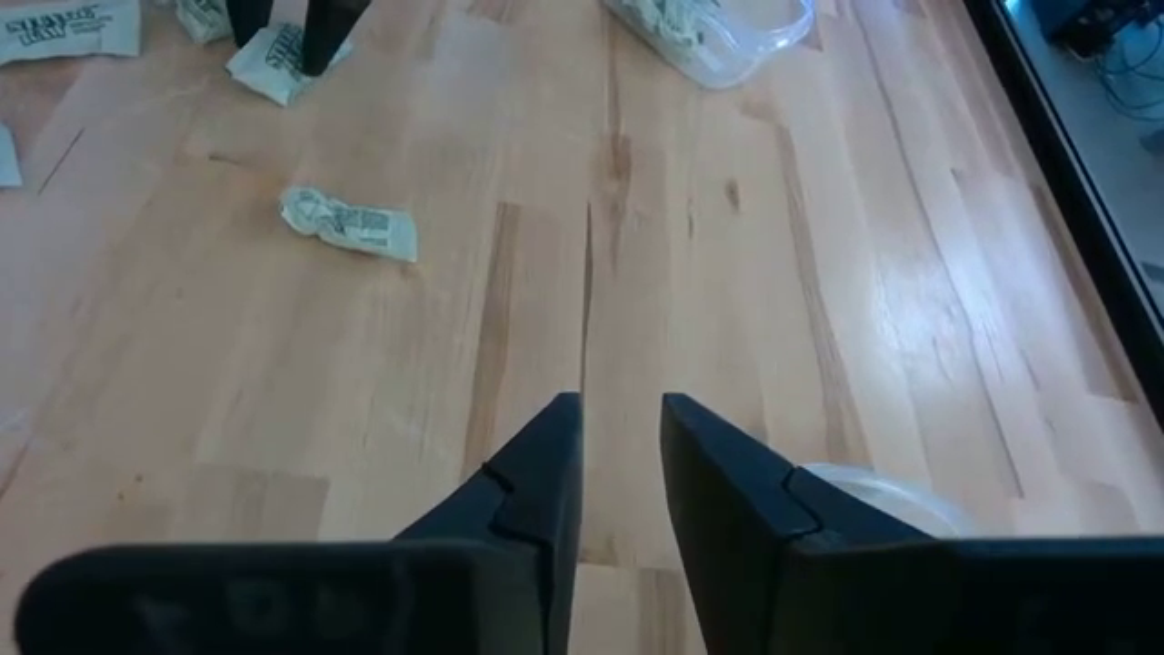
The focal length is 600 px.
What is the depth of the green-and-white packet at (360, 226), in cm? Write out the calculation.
Real size: about 5.4 cm
Endpoints: (280, 205), (417, 241)
Size in pixels = sqrt((417 - 280)^2 + (241 - 205)^2) = 142 px
Distance from the camera = focal length * real size / size in pixels = 600 * 5.4 / 142 = 22.8 cm
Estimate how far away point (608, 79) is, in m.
0.34
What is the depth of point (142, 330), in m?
0.20
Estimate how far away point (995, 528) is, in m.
0.27
